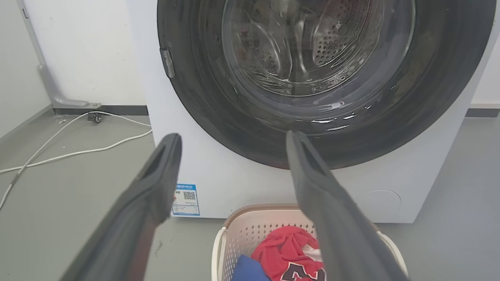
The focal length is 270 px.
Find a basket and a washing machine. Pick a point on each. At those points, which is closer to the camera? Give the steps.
Basket: pixel (254, 221), depth ≈ 55.8 cm
Washing machine: pixel (311, 33), depth ≈ 47.1 cm
Compare the depths: 47.1 < 55.8
Closer: washing machine
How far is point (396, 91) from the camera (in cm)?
44.1
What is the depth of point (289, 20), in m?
0.46
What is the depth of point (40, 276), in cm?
58.1
